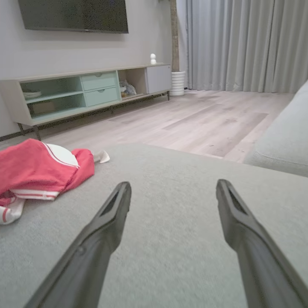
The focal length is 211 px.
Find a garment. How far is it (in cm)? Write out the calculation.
Pixel: (24, 177)
Opposite edges: (11, 146), (40, 200)
Span in the image = √((40 - 11)² + (200 - 146)²) = 61 px
True span ≈ 9.7 cm
Distance = focal length · true span / span in the image = 211 · 9.7 / 61 = 33.6 cm
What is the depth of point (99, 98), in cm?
216.1
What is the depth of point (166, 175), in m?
0.385
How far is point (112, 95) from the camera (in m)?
2.271
